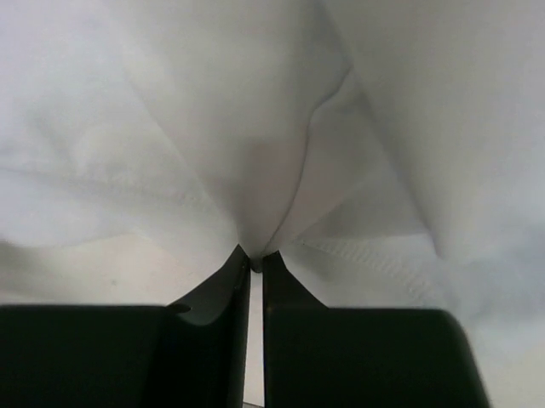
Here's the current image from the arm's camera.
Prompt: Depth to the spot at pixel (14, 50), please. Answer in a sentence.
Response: The range from the camera to the spot at pixel (14, 50) is 12.6 centimetres.

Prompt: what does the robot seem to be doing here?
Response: it seems to be picking up or moving some fabric with its gripper.

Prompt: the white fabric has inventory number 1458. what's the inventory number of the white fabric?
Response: its inventory number is 1458.

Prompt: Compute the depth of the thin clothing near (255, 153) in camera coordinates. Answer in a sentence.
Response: The picture puts the thin clothing near (255, 153) at a depth of 13.6 centimetres.

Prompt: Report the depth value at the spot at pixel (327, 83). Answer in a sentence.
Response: Relative to the camera, the spot at pixel (327, 83) sits at a depth of 11.3 centimetres.

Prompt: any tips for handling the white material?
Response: keep a gentle but steady grip and move slowly so it doesn't slip or tear.

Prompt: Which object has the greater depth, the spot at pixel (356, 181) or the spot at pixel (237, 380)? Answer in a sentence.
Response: Given the spot at pixel (356, 181) and the spot at pixel (237, 380), the farther one from the lens is the spot at pixel (356, 181).

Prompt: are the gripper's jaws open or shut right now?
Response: the tips look shut, with a bit of material pinched between them.

